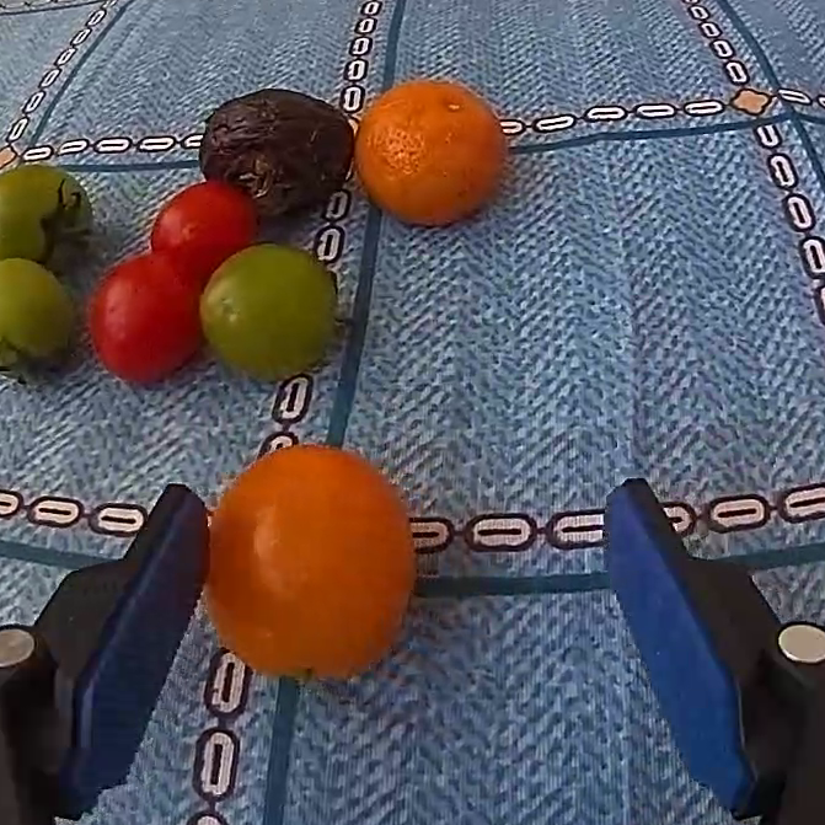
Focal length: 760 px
<question>Quick check: is the green tomato at pixel (266, 301) less than 66 mm wide? (yes/no)</question>
<answer>yes</answer>
<question>Vertically in the frame, which direction is the fruit at pixel (306, 534) from the green tomato at pixel (266, 301): down or up?</question>
<answer>down</answer>
